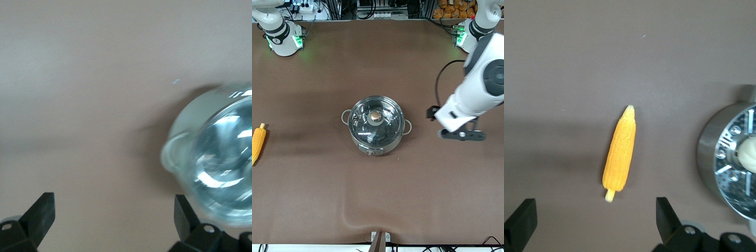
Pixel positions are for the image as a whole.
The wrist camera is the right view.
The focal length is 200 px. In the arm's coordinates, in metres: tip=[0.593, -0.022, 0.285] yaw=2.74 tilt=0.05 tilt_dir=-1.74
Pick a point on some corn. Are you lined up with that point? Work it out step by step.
Corn: at (620, 152)
Spot straight below the gripper: (605, 146)
Gap right in the picture ≈ 0.031 m
Gap up in the picture ≈ -0.006 m
Picture right, in the arm's axes = (cos(yaw), sin(yaw)) = (cos(2.74), sin(2.74)) = (-0.920, 0.391)
Picture up, in the arm's axes = (-sin(yaw), cos(yaw)) = (-0.391, -0.920)
Move = gap right × picture right + gap up × picture up = 0.031 × (-0.920, 0.391) + (-0.006) × (-0.391, -0.920) = (-0.026, 0.018) m
Target = tip + move = (0.593, -0.022) + (-0.026, 0.018) = (0.567, -0.004) m
Length of the move = √((-0.026)² + 0.018²) = 0.032 m
Lined up (within 0.02 m)? 0.032 ≥ 0.02, so no
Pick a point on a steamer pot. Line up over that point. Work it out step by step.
Steamer pot: at (708, 152)
Spot straight below the gripper: (605, 146)
Gap right in the picture ≈ 0.198 m
Gap up in the picture ≈ -0.006 m
Picture right, in the arm's axes = (cos(yaw), sin(yaw)) = (cos(2.74), sin(2.74)) = (-0.920, 0.391)
Picture up, in the arm's axes = (-sin(yaw), cos(yaw)) = (-0.391, -0.920)
Move = gap right × picture right + gap up × picture up = 0.198 × (-0.920, 0.391) + (-0.006) × (-0.391, -0.920) = (-0.180, 0.083) m
Target = tip + move = (0.593, -0.022) + (-0.180, 0.083) = (0.413, 0.061) m
Length of the move = √((-0.180)² + 0.083²) = 0.198 m
Lined up before moving (within 0.02 m)? 0.198 ≥ 0.02, so no
